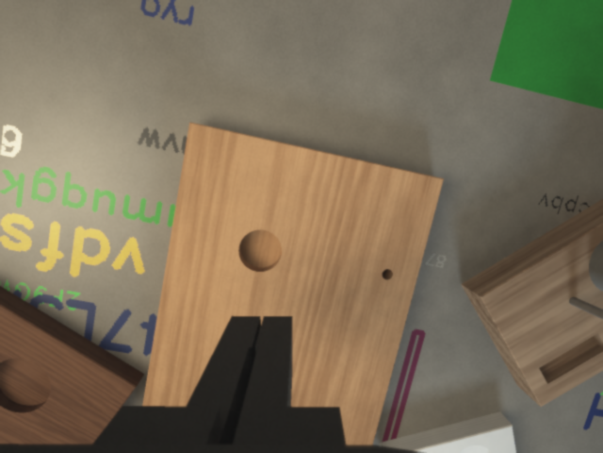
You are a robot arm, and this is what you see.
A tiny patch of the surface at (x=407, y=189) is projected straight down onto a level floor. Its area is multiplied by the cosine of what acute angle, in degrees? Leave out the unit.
0
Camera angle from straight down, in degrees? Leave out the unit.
10
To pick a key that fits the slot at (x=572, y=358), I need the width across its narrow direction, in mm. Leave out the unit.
10
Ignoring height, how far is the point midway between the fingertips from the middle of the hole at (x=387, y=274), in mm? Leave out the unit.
60
